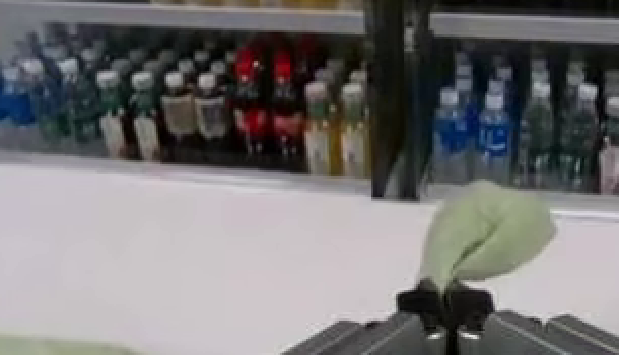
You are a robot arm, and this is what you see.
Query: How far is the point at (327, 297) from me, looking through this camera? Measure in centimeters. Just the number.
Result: 41.4
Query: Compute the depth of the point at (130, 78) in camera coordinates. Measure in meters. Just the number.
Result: 1.434
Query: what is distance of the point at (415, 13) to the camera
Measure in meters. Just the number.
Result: 1.070
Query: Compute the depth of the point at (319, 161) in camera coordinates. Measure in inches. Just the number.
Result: 51.9
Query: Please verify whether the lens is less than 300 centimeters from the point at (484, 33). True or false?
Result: True.
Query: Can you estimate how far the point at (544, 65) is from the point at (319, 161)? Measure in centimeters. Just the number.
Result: 46.9
